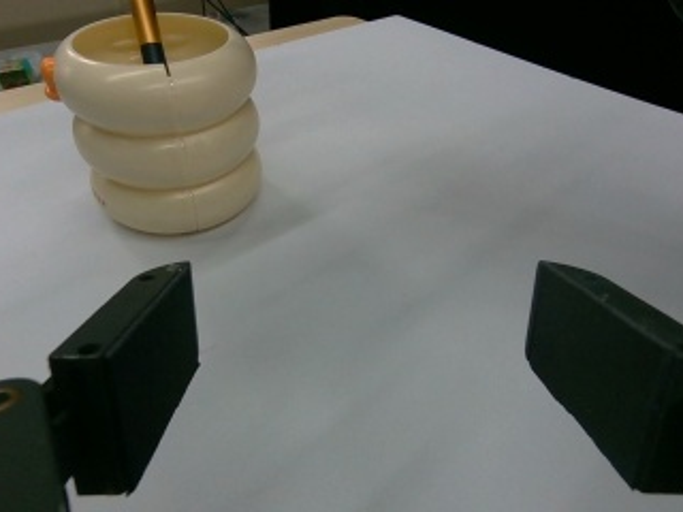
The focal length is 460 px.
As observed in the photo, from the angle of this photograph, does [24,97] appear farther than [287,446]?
Yes

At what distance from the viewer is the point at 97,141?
0.753ft

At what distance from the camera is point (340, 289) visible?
0.824 ft

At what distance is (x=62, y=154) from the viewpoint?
329mm

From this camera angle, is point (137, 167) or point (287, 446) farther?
point (137, 167)

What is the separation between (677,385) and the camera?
6.9 cm

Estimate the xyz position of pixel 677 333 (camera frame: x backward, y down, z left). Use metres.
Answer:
(-0.073, 0.012, -0.052)

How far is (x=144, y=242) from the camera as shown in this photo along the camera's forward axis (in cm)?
26.7

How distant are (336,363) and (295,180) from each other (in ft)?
0.499

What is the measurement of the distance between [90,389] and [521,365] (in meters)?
0.203

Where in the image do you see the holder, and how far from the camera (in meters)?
(165,129), 0.220 meters

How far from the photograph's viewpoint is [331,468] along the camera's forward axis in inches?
7.13

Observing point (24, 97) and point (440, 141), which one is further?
point (24, 97)

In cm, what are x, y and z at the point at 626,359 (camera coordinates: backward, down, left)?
(-7.7, 1.7, -4.6)

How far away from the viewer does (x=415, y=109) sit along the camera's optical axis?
416 millimetres

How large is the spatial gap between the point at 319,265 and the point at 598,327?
0.623 ft

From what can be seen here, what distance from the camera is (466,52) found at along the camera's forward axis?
0.528 meters

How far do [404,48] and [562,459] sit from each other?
464 mm
